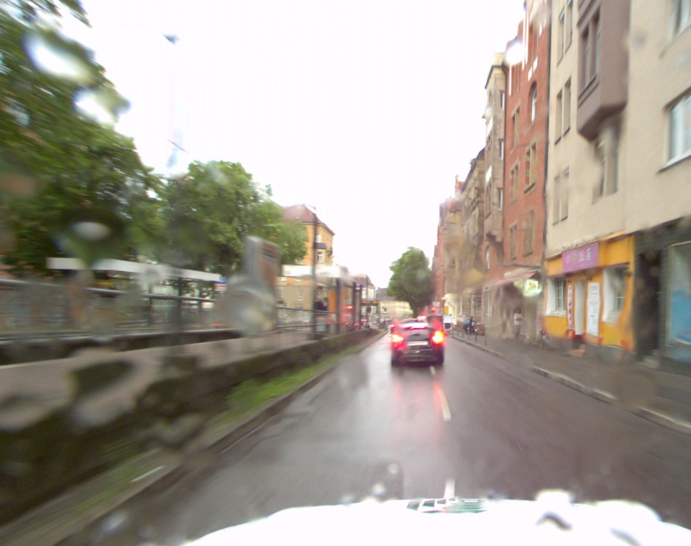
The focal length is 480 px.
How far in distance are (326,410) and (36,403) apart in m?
4.67

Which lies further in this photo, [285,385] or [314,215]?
[314,215]

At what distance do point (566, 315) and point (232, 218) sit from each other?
37.2 m

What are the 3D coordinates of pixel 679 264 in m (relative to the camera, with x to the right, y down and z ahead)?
(7.79, -0.24, 10.01)

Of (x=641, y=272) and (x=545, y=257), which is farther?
(x=545, y=257)

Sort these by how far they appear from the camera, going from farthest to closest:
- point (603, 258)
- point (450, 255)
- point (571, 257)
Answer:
point (450, 255)
point (571, 257)
point (603, 258)

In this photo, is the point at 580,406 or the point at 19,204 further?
the point at 19,204

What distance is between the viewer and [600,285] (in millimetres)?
13978

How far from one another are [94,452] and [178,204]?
305cm

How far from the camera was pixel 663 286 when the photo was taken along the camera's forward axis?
1033 cm

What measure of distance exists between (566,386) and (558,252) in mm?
10031

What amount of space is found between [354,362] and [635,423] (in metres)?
11.9

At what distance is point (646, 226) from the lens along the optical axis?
35.6ft

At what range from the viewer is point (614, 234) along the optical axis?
13363 millimetres

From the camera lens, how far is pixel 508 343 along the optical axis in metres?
24.6

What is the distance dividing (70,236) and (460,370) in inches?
967

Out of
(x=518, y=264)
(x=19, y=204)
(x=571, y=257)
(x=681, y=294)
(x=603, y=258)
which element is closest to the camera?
(x=681, y=294)

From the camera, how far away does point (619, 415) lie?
6959mm

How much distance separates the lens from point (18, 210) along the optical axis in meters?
29.4

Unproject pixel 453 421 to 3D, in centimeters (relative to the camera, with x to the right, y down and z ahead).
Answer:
(168, 225, 709)

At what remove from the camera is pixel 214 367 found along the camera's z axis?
717cm

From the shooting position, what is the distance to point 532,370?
42.7 feet

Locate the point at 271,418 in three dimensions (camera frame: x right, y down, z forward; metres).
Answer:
(-1.10, 2.29, 7.83)
